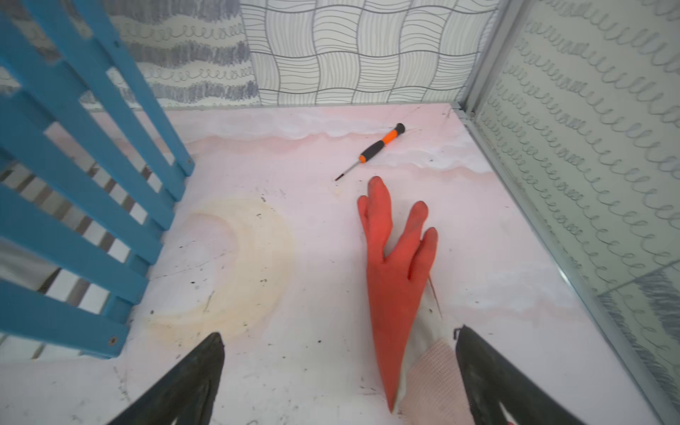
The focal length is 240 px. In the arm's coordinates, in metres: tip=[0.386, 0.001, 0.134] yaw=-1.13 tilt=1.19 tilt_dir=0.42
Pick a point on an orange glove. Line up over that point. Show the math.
Orange glove: pixel (397, 275)
Spot straight below the gripper: (331, 387)
Error right in the image ~ 0.056 m
Error up in the image ~ 0.071 m
Image right, in the arm's axes = (cos(yaw), sin(yaw)) = (cos(-1.13), sin(-1.13)) = (0.427, -0.904)
Image up, in the arm's axes = (-sin(yaw), cos(yaw)) = (0.904, 0.427)
Move = error right * image right + error up * image up = 0.056 * (0.427, -0.904) + 0.071 * (0.904, 0.427) = (0.088, -0.020) m
New position = tip + move = (0.386, 0.001) + (0.088, -0.020) = (0.474, -0.019) m
Length of the move = sqrt(0.088**2 + (-0.020)**2) = 0.090 m
Already lined up (within 0.02 m)? 0.090 >= 0.02, so no
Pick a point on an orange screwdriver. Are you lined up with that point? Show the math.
Orange screwdriver: pixel (400, 129)
Spot straight below the gripper: (331, 387)
Error right in the image ~ 0.096 m
Error up in the image ~ 0.292 m
Image right, in the arm's axes = (cos(yaw), sin(yaw)) = (cos(-1.13), sin(-1.13)) = (0.427, -0.904)
Image up, in the arm's axes = (-sin(yaw), cos(yaw)) = (0.904, 0.427)
Move = error right * image right + error up * image up = 0.096 * (0.427, -0.904) + 0.292 * (0.904, 0.427) = (0.305, 0.038) m
New position = tip + move = (0.386, 0.001) + (0.305, 0.038) = (0.691, 0.039) m
Length of the move = sqrt(0.305**2 + 0.038**2) = 0.307 m
Lined up (within 0.02 m)? 0.307 >= 0.02, so no
